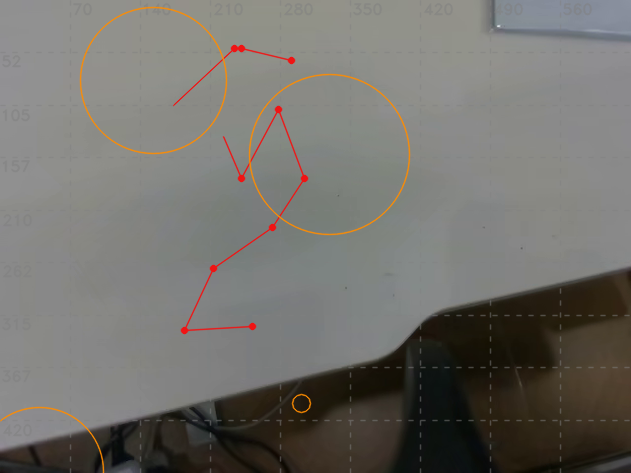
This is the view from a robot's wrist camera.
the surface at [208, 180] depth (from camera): 49.7 centimetres.
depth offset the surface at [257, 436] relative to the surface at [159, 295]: 70.5 centimetres.
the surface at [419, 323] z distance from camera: 46.4 centimetres.
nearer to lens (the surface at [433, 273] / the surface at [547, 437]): The surface at [433, 273].
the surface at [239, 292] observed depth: 47.1 centimetres.
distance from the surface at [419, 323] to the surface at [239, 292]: 14.2 centimetres.
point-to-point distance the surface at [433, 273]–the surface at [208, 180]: 19.7 centimetres.
